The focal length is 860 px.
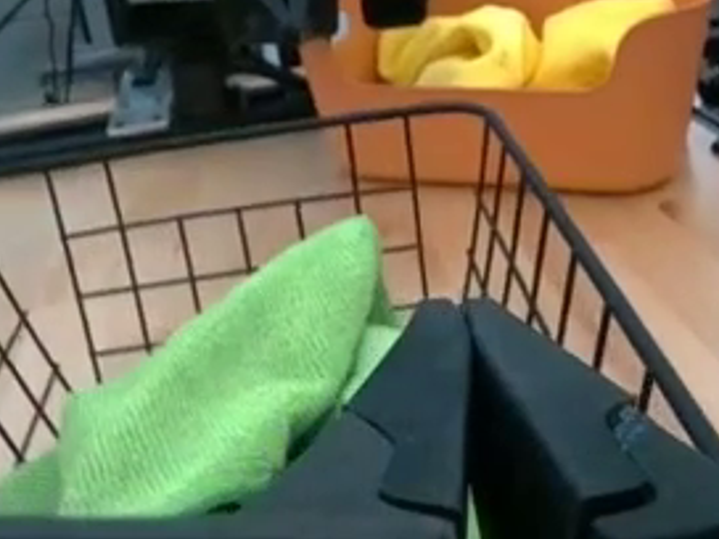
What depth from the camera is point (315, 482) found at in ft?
0.210

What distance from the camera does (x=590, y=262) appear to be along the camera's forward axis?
234 millimetres

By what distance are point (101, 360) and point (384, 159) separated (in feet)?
0.812

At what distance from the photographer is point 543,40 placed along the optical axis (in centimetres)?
62.1

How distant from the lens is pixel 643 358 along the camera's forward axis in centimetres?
19.6

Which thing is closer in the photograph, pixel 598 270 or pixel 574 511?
pixel 574 511

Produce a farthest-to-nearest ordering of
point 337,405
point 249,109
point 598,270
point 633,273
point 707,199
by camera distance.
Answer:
point 249,109, point 707,199, point 633,273, point 337,405, point 598,270

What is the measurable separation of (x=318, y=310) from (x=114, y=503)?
0.286ft

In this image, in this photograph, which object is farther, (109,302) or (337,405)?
(109,302)

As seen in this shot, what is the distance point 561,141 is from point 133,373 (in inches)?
14.14

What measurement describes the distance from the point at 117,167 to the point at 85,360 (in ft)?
0.971

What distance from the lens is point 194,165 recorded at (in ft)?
2.299

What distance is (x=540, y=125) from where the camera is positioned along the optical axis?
1.778 feet

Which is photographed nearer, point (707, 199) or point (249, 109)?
point (707, 199)

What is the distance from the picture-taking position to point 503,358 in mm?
88

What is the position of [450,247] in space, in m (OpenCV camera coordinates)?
(0.056, -0.014, 0.522)

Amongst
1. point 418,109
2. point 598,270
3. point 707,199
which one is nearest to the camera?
point 598,270

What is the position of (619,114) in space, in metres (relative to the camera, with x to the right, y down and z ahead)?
(0.161, -0.096, 0.521)

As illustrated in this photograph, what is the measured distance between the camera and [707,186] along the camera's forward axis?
1.820 ft

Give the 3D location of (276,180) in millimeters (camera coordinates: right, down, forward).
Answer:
(-63, -68, 650)

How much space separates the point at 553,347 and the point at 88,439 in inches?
7.23

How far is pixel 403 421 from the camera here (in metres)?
0.073

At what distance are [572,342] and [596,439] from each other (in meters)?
0.366
